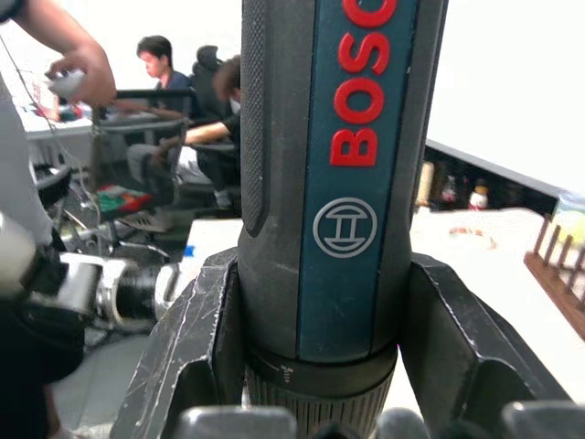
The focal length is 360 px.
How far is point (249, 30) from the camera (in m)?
0.061
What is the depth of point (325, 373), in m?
0.076
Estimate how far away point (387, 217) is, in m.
0.066
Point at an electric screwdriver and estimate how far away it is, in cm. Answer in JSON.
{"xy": [338, 73], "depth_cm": 5.8}
